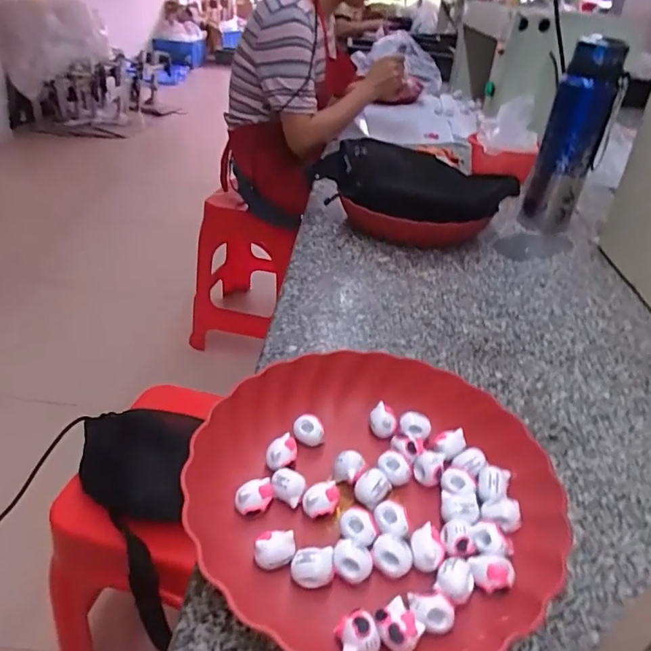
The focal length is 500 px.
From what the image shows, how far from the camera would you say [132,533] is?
59.6cm

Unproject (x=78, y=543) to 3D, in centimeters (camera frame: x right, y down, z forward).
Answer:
(-30.0, 26.4, 60.8)

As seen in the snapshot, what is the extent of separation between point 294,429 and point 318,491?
0.064 m

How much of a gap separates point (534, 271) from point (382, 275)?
224 mm

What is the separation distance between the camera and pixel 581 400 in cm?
48.2

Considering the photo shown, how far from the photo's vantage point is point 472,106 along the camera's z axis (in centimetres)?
160.1

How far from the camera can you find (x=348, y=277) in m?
0.657

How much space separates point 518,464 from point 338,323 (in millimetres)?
255

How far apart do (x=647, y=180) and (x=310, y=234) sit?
480mm

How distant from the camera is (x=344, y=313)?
581 mm

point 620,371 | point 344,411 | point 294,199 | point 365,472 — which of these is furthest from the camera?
point 294,199

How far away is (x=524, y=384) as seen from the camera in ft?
1.627

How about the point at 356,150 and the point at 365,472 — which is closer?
the point at 365,472

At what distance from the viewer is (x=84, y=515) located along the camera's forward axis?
0.622m

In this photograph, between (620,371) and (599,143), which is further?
(599,143)

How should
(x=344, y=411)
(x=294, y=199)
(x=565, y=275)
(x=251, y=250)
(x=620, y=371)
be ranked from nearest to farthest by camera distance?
(x=344, y=411)
(x=620, y=371)
(x=565, y=275)
(x=294, y=199)
(x=251, y=250)

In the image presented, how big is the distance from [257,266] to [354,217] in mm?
1382

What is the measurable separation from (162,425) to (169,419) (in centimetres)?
1.3

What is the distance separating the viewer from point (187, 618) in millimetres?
294

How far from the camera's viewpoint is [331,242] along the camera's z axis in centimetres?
74.4

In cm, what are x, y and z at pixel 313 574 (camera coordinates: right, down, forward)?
(-0.7, 14.9, 30.0)

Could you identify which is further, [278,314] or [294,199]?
[294,199]

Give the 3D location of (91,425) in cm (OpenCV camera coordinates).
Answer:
(-33.4, 14.3, 71.7)
